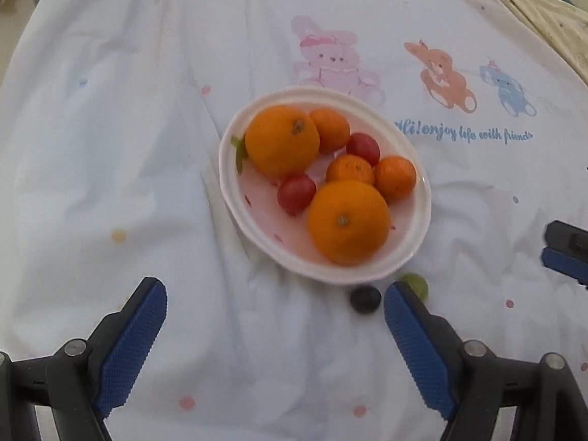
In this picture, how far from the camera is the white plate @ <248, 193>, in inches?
~10.1 in
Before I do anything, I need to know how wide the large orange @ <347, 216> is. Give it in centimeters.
~6.3 cm
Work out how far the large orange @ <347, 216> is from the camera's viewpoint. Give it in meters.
~0.215 m
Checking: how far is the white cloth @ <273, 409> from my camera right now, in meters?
~0.182 m
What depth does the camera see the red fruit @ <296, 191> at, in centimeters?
~24.9 cm
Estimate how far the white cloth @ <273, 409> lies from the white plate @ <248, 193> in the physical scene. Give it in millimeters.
~168 mm
